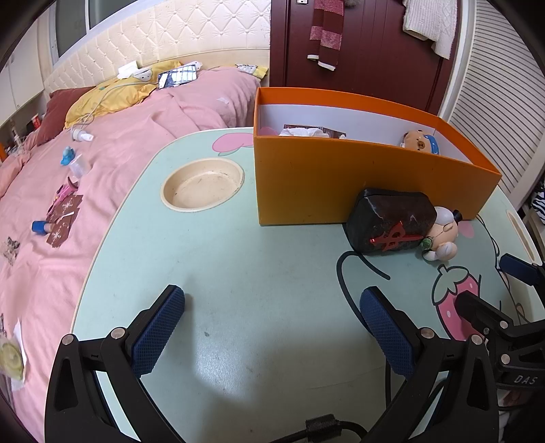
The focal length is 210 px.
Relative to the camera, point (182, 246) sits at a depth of 13.6 cm.
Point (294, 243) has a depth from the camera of 13.7 cm.
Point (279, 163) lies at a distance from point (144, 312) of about 9.9 cm.
